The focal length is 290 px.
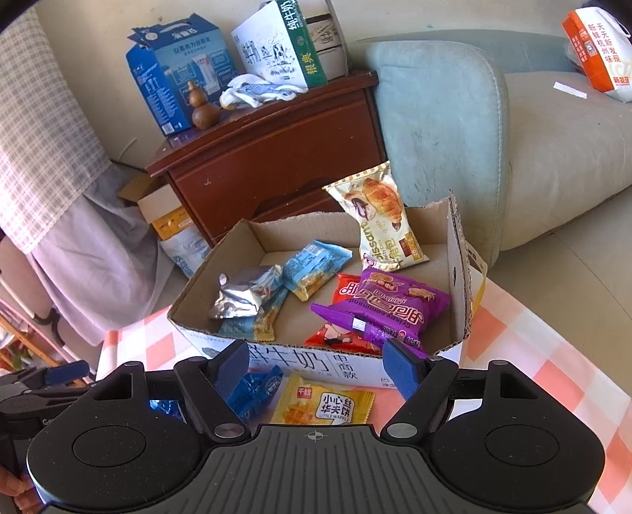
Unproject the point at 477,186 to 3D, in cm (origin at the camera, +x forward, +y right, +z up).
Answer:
(36.7, 23.0, 12.4)

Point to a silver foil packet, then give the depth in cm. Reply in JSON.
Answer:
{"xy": [245, 291], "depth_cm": 31.9}

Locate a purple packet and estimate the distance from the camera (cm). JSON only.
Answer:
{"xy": [390, 308], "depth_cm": 21.5}

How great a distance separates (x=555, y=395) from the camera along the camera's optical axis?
183 mm

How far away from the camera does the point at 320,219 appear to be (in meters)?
0.38

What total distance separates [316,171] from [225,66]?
16.22 inches

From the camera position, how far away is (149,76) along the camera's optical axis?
0.50 m

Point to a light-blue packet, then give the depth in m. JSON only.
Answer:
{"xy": [316, 268], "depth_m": 0.352}

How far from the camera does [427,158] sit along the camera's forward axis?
462 mm

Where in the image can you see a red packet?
(340,336)

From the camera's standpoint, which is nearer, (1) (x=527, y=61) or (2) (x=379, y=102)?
(2) (x=379, y=102)

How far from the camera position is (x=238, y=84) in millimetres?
588

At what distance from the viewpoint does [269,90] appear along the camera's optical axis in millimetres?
482

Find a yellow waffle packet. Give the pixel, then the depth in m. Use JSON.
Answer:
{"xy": [323, 407], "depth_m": 0.239}

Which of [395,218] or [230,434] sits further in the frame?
[395,218]

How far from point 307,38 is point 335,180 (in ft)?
1.03

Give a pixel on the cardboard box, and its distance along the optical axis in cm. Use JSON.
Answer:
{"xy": [458, 252], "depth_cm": 24.4}

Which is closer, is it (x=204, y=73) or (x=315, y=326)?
(x=315, y=326)

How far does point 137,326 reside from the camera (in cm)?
43.0

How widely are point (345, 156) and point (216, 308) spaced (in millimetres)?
429

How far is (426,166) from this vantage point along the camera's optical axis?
1.564 ft

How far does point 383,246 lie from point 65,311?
0.83m

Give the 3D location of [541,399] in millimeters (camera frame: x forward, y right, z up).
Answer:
(57, 60, -34)
